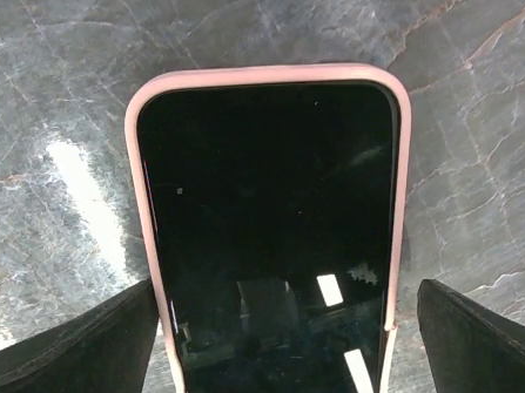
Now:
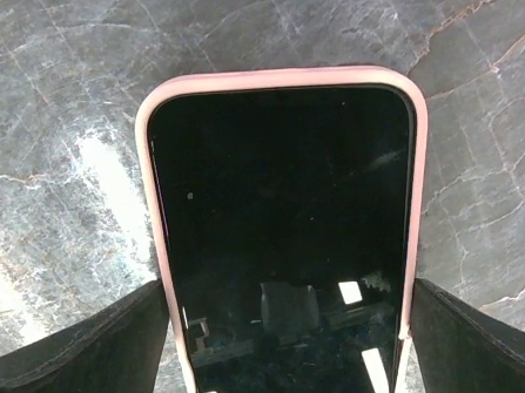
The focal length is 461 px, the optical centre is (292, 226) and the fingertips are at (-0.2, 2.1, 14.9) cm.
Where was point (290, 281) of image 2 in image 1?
[278, 276]
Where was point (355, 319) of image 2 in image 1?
[336, 320]
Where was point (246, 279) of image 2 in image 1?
[233, 276]
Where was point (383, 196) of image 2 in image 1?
[368, 190]
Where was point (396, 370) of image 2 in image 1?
[381, 360]
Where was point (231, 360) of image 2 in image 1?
[215, 364]
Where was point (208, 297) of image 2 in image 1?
[195, 294]
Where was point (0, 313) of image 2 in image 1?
out of view
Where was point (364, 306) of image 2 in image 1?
[345, 308]
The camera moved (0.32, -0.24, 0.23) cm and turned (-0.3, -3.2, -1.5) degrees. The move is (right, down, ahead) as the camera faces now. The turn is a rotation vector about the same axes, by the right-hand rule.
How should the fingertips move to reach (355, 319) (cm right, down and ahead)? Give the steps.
Same point in image 1: (336, 320)
Lens distortion: small
Corrected for the turn = (336, 320) rotated by (0.3, 3.2, 1.5) degrees = (360, 320)
Disparity in x = 360 − 355 = 5 px, too small to triangulate
Estimated depth ≈ 14.7 cm
Right of the camera = (x − centre x) × depth ÷ focal length = (355 − 292) × 14.7 ÷ 461 = 2.0 cm
Down from the camera = (y − centre y) × depth ÷ focal length = (319 − 226) × 14.7 ÷ 461 = 3.0 cm
From the fingertips = (right, down, depth) − fingertips = (2.0, 3.0, 14.7) − (-0.2, 2.1, 14.9) = (2.2, 0.9, -0.2) cm
Is that point where the fingertips would close? maybe
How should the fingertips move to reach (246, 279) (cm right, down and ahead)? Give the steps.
Same point in image 1: (233, 276)
Lens distortion: small
Corrected for the turn = (233, 276) rotated by (0.3, 3.2, 1.5) degrees = (258, 272)
Disparity in x = 258 − 246 = 12 px
Pixels from centre = 258 − 292 = -34 px
Depth = (focal length × move right − pixels from centre × move ahead) ÷ disparity = (461 × 0.32 − (-34) × 0.23) ÷ 12 = (147.52 − (-7.82)) ÷ 12 = 155.34 ÷ 12 = 12.9 cm
Right of the camera = (x − centre x) × depth ÷ focal length = (246 − 292) × 12.9 ÷ 461 = -1.3 cm
Down from the camera = (y − centre y) × depth ÷ focal length = (279 − 226) × 12.9 ÷ 461 = 1.5 cm
From the fingertips = (right, down, depth) − fingertips = (-1.3, 1.5, 12.9) − (-0.2, 2.1, 14.9) = (-1.1, -0.6, -2.0) cm
Is that point where the fingertips would close? no
